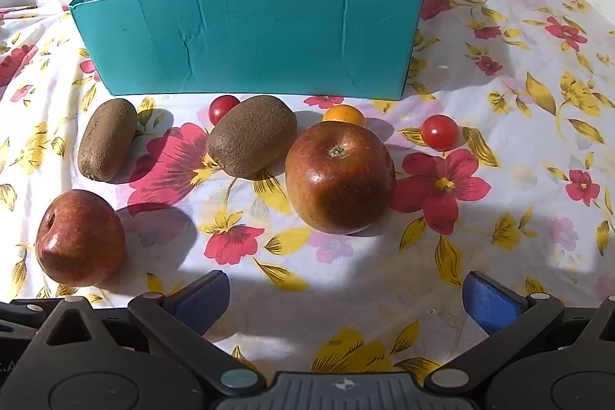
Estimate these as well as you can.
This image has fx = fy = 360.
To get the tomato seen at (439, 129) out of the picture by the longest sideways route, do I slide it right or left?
left

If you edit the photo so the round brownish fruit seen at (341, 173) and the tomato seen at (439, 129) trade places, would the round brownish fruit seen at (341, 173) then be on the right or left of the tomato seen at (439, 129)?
right

